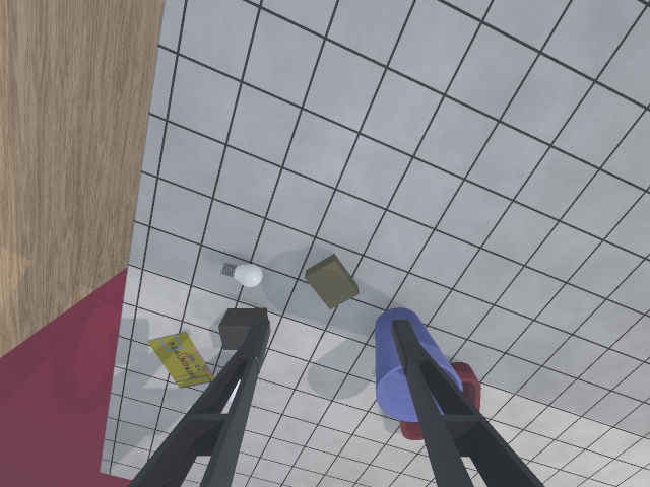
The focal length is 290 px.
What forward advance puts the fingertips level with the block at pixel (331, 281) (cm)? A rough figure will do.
14 cm
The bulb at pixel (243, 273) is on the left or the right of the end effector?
left
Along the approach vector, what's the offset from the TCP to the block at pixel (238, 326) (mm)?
134 mm
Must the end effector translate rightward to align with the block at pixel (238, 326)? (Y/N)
N
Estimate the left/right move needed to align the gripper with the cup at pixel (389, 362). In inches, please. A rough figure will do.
right: 2 in
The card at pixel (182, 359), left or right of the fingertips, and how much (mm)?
left: 187 mm
